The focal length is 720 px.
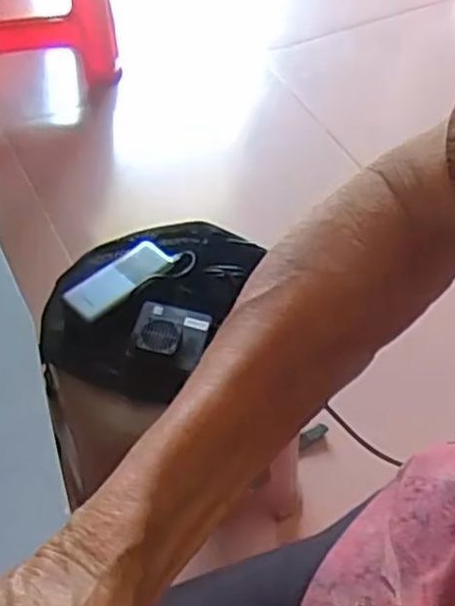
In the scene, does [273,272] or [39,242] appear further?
[39,242]

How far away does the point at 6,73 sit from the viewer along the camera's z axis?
5.219 ft

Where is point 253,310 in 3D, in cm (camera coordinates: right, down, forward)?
(1.0, 0.3, 28.2)

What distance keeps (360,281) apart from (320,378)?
1.65 inches

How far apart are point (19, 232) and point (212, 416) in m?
1.518

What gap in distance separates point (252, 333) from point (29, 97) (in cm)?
154.2

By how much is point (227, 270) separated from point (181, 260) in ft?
0.225

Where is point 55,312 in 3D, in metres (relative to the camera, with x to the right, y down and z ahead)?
(-0.197, 0.011, 0.809)

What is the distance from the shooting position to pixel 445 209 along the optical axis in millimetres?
295

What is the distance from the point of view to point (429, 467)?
0.453 metres

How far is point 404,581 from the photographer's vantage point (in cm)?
38.8

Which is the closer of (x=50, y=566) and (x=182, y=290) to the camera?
(x=50, y=566)

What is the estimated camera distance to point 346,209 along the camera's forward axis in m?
0.314

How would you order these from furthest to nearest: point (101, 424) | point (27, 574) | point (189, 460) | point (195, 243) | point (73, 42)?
point (73, 42) > point (195, 243) > point (101, 424) > point (189, 460) > point (27, 574)

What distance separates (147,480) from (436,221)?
157 mm

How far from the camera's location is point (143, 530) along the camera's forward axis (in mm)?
216

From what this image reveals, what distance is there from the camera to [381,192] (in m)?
0.316

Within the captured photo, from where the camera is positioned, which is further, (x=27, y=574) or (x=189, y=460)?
(x=189, y=460)

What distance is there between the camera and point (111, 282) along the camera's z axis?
0.807 m

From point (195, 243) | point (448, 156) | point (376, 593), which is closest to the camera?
point (448, 156)

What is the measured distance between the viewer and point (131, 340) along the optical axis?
0.764 m

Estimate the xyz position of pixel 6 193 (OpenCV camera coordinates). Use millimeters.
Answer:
(-508, -252, 1631)

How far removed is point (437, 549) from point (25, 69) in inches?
58.22
